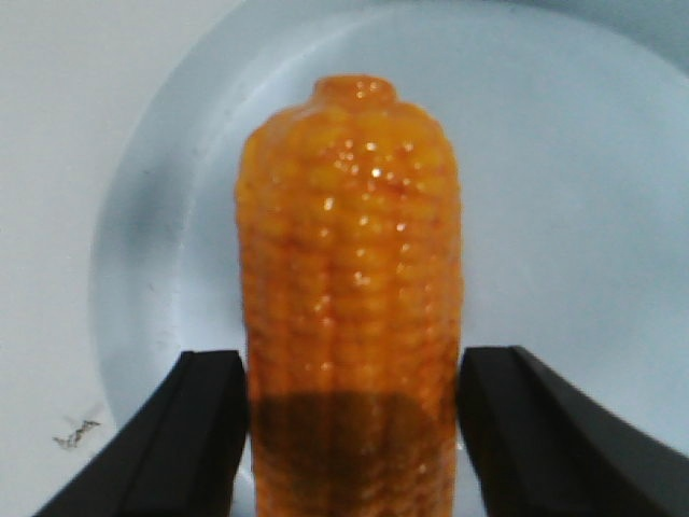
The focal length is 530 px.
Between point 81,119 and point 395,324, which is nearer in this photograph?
point 395,324

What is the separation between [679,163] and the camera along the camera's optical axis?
12.3 centimetres

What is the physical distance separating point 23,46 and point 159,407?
0.11 metres

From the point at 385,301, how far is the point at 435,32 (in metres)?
0.07

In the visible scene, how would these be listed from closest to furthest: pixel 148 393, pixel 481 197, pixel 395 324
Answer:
1. pixel 395 324
2. pixel 481 197
3. pixel 148 393

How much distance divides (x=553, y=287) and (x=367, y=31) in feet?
0.25

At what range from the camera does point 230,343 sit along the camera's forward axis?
0.482 ft

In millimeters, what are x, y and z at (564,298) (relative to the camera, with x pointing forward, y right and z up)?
(132, 55, -13)

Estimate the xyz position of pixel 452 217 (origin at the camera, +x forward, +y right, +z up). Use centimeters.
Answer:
(9.8, 2.1, 0.5)

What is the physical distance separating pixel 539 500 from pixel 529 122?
86mm

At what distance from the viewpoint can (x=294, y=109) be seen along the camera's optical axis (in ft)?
0.32

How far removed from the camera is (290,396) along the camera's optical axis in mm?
97

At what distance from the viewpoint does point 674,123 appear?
0.401 feet

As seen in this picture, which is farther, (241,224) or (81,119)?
(81,119)

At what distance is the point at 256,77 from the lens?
0.441ft

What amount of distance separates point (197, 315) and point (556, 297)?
94mm

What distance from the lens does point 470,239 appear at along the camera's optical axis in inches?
5.24

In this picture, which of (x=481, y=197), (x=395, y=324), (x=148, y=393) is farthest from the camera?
(x=148, y=393)

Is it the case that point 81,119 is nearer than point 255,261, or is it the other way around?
point 255,261

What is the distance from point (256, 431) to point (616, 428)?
0.06 metres

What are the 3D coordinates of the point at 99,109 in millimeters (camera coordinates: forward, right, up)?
(144, -65, 37)

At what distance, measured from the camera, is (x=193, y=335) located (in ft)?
0.49

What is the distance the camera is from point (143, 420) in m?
0.09
